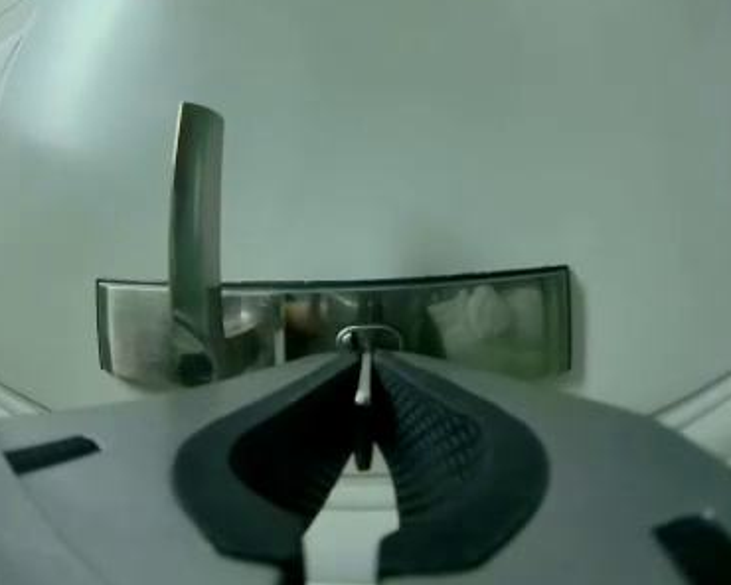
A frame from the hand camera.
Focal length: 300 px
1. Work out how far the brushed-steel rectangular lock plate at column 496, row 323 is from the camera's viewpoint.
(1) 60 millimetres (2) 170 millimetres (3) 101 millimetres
2
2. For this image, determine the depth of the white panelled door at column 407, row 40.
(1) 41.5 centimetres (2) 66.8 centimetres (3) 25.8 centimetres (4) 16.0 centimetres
4
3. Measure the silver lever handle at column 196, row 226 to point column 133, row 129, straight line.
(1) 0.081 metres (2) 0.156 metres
2
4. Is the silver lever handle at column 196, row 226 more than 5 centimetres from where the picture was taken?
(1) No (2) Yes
2
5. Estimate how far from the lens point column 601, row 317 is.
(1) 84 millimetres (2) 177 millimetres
2
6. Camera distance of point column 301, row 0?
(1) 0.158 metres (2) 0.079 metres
1
